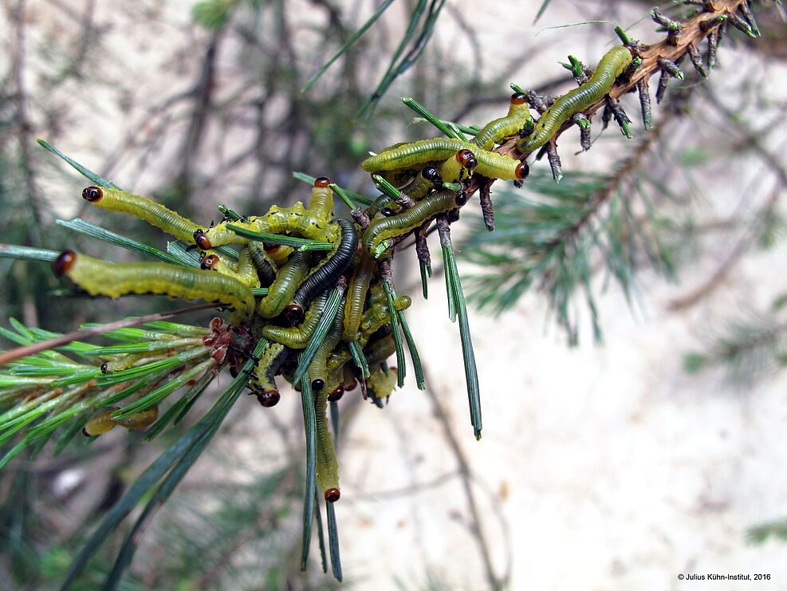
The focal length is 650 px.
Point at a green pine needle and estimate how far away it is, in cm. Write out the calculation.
Location: (117, 240)
Edges: (57, 219), (182, 262)
Size in pixels = sqrt((182 - 57)**2 + (262 - 219)**2) = 132 px
True size ~ 1.6 cm
Depth = focal length * true size / size in pixels = 650 * 1.6 / 132 = 7.9 cm
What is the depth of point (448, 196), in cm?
7.8
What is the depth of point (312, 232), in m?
0.079
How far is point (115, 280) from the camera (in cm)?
6.3
